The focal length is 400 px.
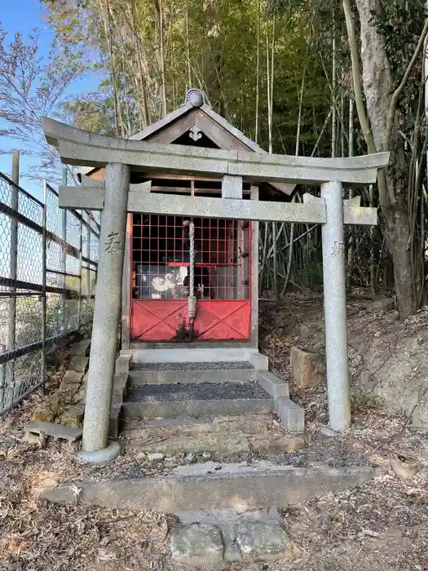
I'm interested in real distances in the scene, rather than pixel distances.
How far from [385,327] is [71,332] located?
4.30m

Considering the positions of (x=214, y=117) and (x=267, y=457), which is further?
(x=214, y=117)

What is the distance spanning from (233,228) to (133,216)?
156cm

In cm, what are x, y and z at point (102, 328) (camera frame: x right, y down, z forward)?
(-88, 34, 315)

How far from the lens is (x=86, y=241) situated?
7.43 metres

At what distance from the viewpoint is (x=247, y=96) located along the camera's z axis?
8.09m

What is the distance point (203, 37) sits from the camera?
26.0 feet

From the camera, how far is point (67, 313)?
18.9ft

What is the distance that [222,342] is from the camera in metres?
5.71

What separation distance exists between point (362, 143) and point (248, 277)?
2.96m

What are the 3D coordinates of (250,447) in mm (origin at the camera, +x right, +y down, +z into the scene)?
(307, 1356, 3350)

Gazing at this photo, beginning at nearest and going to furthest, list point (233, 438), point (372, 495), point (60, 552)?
point (60, 552)
point (372, 495)
point (233, 438)

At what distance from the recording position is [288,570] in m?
2.24

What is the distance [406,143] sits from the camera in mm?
5129

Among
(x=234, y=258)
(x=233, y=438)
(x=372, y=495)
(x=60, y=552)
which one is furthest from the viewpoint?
(x=234, y=258)

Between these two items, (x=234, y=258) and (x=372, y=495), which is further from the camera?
(x=234, y=258)

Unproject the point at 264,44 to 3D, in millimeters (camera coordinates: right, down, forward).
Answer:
(959, -4570, 7582)

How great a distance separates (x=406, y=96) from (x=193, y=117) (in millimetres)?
2532

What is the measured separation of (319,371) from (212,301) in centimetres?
178

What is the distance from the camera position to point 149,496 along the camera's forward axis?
2.75m

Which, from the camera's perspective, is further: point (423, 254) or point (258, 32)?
point (258, 32)

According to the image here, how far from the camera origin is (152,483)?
2760 mm

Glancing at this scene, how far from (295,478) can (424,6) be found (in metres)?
4.97
